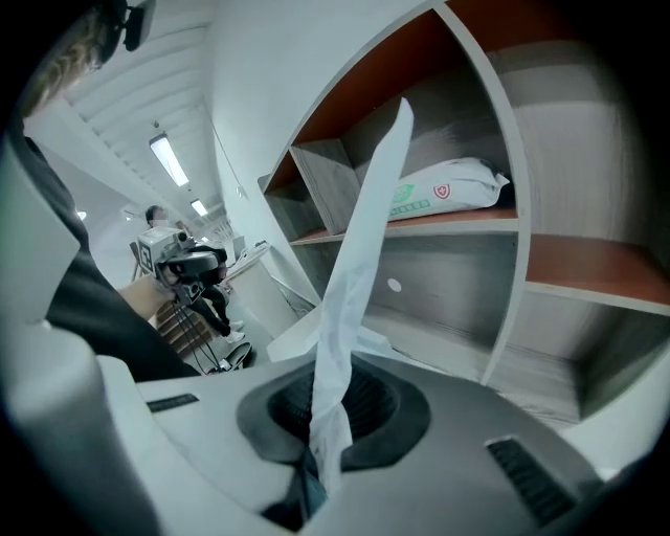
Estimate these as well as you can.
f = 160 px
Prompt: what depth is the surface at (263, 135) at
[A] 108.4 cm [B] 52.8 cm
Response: B

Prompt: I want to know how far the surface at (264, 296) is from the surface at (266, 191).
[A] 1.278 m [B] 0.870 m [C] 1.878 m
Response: B

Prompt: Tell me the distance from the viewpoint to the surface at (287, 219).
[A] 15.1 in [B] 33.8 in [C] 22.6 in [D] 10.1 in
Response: C

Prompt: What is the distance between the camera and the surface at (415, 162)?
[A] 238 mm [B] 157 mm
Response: A

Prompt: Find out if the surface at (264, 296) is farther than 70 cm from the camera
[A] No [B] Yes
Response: B

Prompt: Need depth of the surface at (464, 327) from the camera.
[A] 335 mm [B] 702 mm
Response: A

